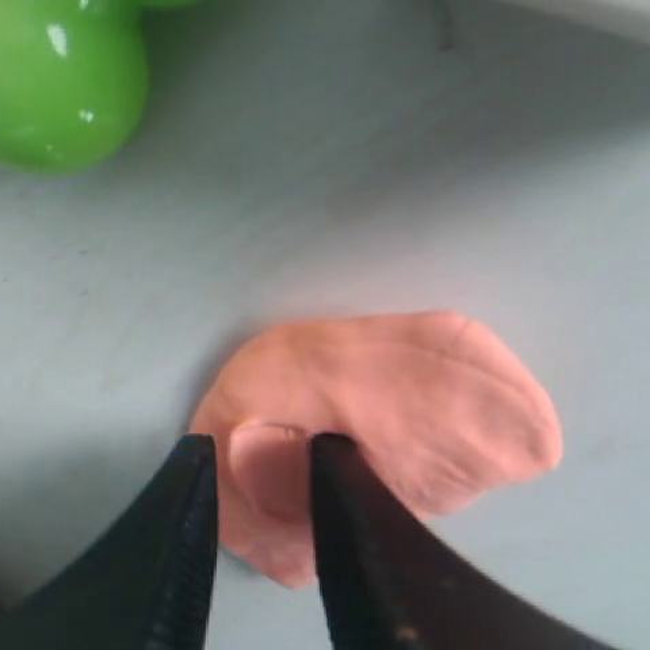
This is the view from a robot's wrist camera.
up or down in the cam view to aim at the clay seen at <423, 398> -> Up
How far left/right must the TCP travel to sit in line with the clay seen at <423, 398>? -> Right by 0.025 m
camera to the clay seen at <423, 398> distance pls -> 0.111 m
